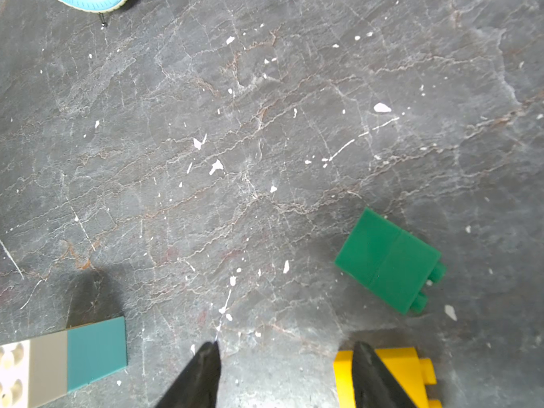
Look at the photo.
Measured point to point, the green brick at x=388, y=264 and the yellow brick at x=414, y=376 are 45 millimeters apart.
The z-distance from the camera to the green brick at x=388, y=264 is 124 millimeters.
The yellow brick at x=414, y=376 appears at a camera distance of 114 millimeters.
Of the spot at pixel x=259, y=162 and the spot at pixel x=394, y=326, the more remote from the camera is the spot at pixel x=259, y=162.
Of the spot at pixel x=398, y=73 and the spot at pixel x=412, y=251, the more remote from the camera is the spot at pixel x=398, y=73.
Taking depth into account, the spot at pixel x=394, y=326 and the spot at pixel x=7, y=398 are 200 millimeters apart.
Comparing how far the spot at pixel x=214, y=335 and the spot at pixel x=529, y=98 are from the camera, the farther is the spot at pixel x=214, y=335.
